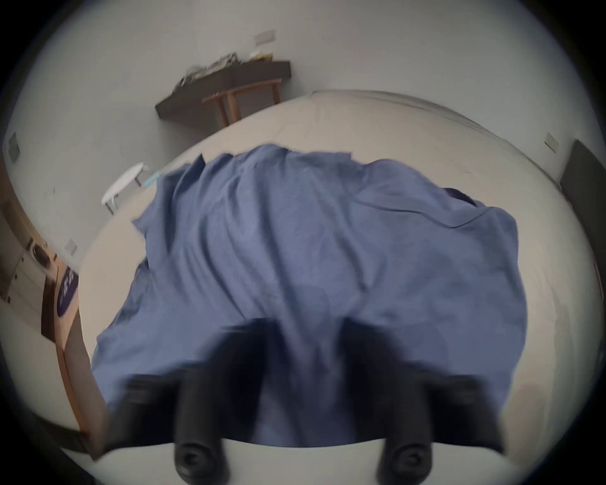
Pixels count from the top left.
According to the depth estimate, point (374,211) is 197 mm from the camera.
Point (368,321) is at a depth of 136 mm.
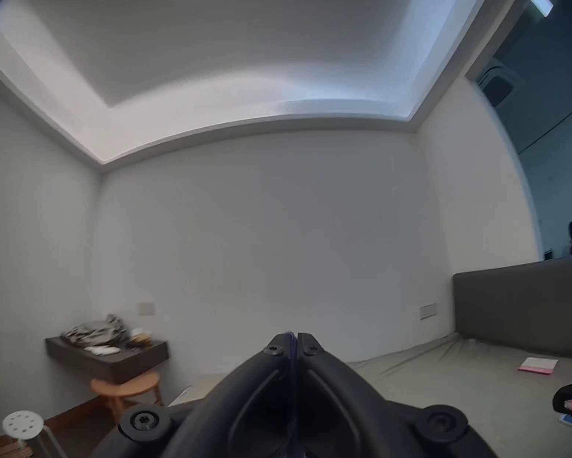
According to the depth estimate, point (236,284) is 1387 mm from the camera.
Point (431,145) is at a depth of 1492 mm.
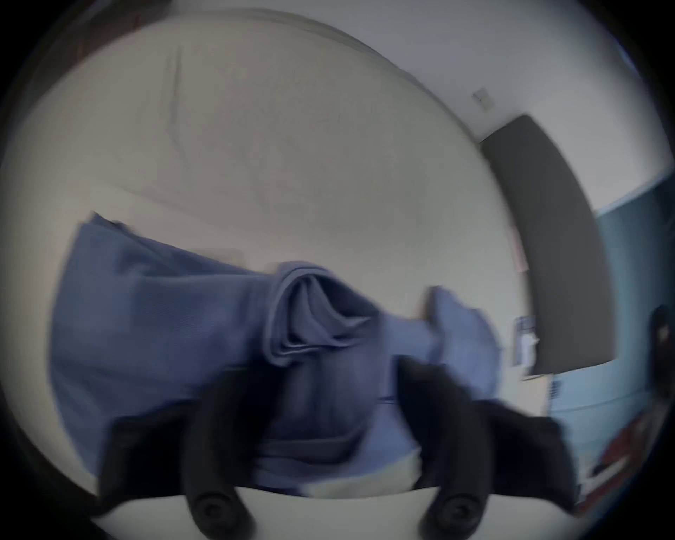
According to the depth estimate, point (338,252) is 152 mm from the camera.
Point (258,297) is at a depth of 115 mm.
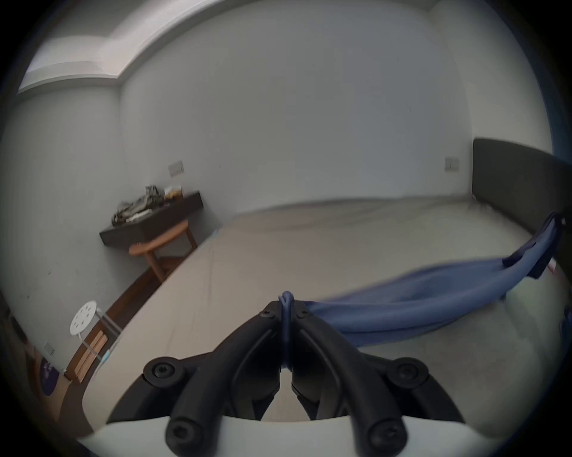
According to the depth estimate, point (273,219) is 1021 mm from the camera.
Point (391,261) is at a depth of 492 mm.
